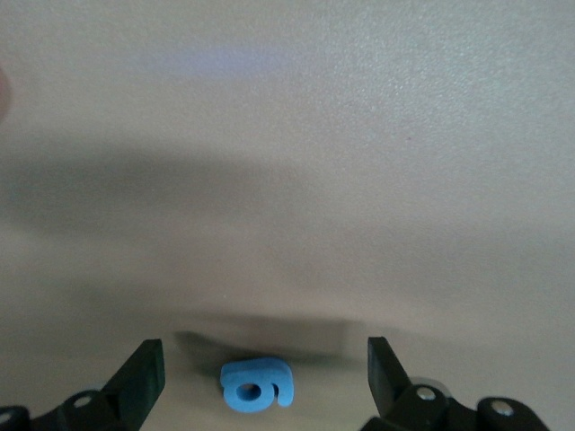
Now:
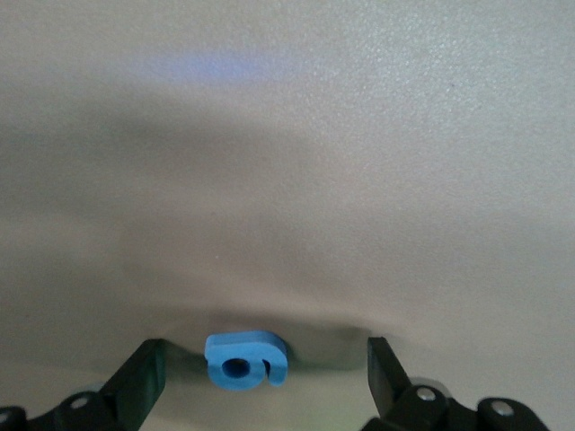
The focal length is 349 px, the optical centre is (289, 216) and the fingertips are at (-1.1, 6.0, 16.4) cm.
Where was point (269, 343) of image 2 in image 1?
[276, 368]
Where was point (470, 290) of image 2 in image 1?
[469, 291]
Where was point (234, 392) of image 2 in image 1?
[248, 413]
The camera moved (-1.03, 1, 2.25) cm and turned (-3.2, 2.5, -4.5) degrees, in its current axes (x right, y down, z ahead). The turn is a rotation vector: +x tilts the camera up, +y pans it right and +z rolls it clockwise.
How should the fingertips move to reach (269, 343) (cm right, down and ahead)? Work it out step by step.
Match in image 1: (276, 368)
Lens distortion: small
Without the rotation = (276, 368) rotated by (3.2, -2.5, 4.5) degrees = (250, 344)
Parallax in x = 250 - 269 = -19 px
Pixels from centre = 250 - 289 = -39 px
Depth = (focal length · move right - pixels from centre · move ahead) / parallax = (349 · (-1.03) - (-39) · 2.25) / (-19) = (-359.47 - (-87.75)) / (-19) = -271.72 / (-19) = 14.3 cm
Right of the camera = (x - centre x) · depth / focal length = (269 - 289) · 14.3 / 349 = -0.8 cm
Down from the camera = (y - centre y) · depth / focal length = (343 - 216) · 14.3 / 349 = 5.2 cm
From the fingertips = (right, down, depth) - fingertips = (-0.8, 5.2, 14.3) - (-1.1, 6.0, 16.4) = (0.3, -0.8, -2.1) cm
Between the fingers? yes
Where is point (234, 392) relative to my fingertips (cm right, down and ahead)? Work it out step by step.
Match in image 1: (248, 413)
Lens distortion: small
Without the rotation = (248, 413) rotated by (3.2, -2.5, 4.5) degrees = (220, 385)
Parallax in x = 220 - 234 = -14 px
Pixels from centre = 220 - 289 = -69 px
Depth = (focal length · move right - pixels from centre · move ahead) / parallax = (349 · (-1.03) - (-69) · 2.25) / (-14) = (-359.47 - (-155.25)) / (-14) = -204.22 / (-14) = 14.6 cm
Right of the camera = (x - centre x) · depth / focal length = (234 - 289) · 14.6 / 349 = -2.3 cm
Down from the camera = (y - centre y) · depth / focal length = (392 - 216) · 14.6 / 349 = 7.4 cm
From the fingertips = (right, down, depth) - fingertips = (-2.3, 7.4, 14.6) - (-1.1, 6.0, 16.4) = (-1.2, 1.4, -1.8) cm
Between the fingers? maybe
